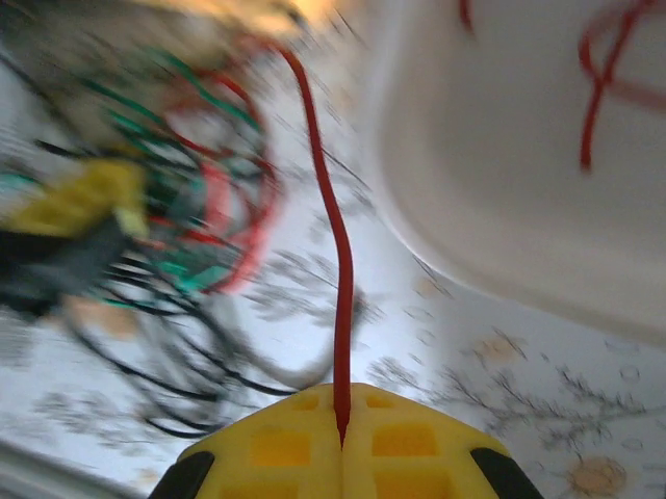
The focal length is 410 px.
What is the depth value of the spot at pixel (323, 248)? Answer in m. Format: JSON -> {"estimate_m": 0.187}
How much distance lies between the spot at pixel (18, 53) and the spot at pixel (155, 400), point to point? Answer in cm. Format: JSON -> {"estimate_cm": 20.7}
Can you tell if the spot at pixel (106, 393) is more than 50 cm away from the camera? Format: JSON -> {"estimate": false}
